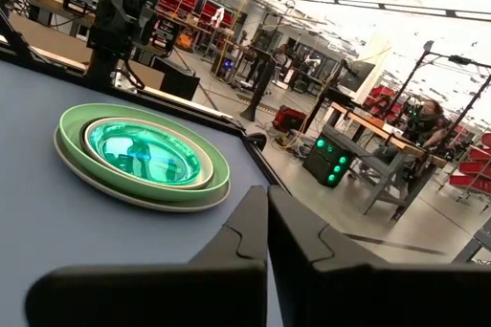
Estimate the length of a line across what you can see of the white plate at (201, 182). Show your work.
Physical size ≈ 18.6 cm
Edges: (82, 132), (213, 173)
Size in pixels = √((213 - 82)² + (173 - 132)²) = 137 px
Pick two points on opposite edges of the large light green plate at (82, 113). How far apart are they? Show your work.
Physical size ≈ 23.2 cm
Edges: (61, 130), (228, 178)
Size in pixels = √((228 - 61)² + (178 - 130)²) = 174 px
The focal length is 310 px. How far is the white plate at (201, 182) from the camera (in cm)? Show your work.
Distance from the camera = focal length · physical size / size in pixels = 310 · 18.6 / 137 = 42.1 cm
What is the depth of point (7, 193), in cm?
30.3
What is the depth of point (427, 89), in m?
4.181
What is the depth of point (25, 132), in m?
0.405
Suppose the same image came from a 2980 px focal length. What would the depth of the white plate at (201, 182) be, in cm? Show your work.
Distance from the camera = focal length · physical size / size in pixels = 2980 · 18.6 / 137 = 404.6 cm
